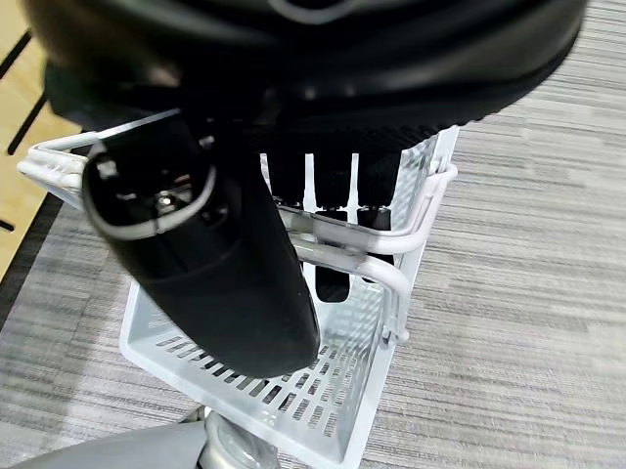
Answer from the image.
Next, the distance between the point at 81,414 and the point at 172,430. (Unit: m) 0.501 metres
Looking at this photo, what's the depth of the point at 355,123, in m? 0.060 metres
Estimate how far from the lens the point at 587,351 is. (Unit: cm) 56.8 centimetres
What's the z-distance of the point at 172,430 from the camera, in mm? 252 millimetres
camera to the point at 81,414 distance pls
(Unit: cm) 57.9 centimetres
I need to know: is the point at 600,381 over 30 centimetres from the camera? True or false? True
